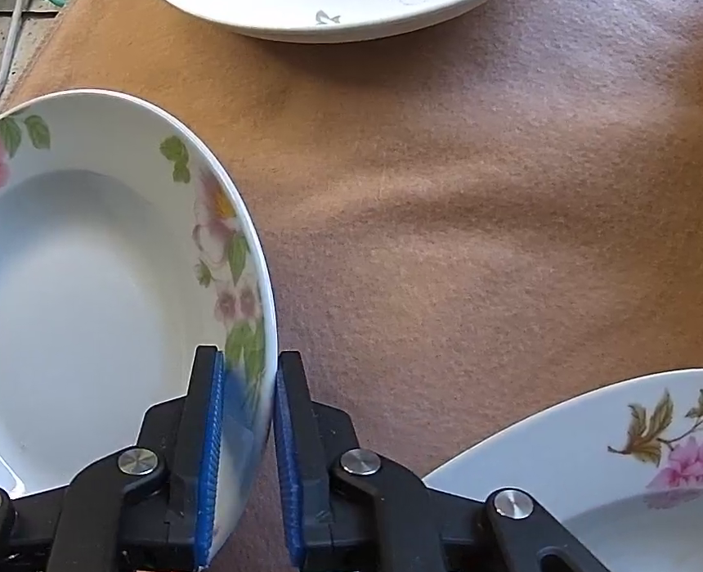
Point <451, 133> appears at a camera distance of 14.9 cm.
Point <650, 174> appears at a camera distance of 13.6 cm.
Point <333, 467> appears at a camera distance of 8.3 cm.
